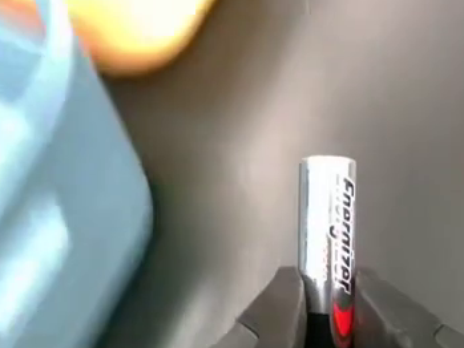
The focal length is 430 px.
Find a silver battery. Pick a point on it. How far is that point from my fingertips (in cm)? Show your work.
Where the fingertips would meet: pixel (324, 290), depth ≈ 11.0 cm
Silver battery: pixel (327, 239), depth ≈ 9.9 cm
Ahead = object depth - fingertip depth = 9.9 - 11.0 = -1.1 cm
Right of the fingertips ≈ 0.0 cm
Down from the fingertips ≈ -1.4 cm
Straight-line distance = sqrt(ahead^2 + right^2 + down^2) = sqrt((-1.1)^2 + 0.0^2 + (-1.4)^2) = 1.8 cm
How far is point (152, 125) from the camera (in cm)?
23.1
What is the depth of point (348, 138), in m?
0.225
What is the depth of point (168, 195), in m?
0.220
